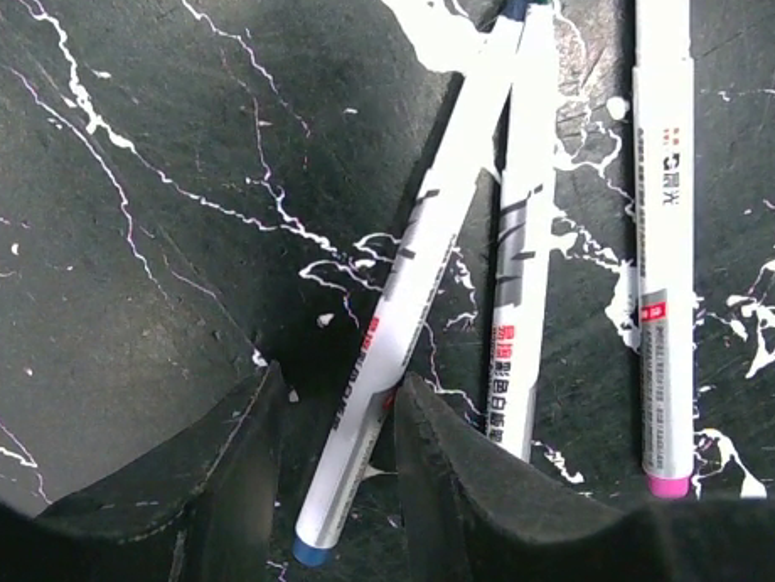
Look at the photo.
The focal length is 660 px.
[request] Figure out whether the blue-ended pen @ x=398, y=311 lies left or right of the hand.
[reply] Right.
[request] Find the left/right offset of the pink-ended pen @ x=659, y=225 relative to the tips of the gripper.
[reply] 6.2 centimetres to the right.
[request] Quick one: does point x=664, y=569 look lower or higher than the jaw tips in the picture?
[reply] Lower.
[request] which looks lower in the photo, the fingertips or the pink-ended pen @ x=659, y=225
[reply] The fingertips.
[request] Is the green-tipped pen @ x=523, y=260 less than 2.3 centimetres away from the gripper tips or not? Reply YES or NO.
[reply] NO.
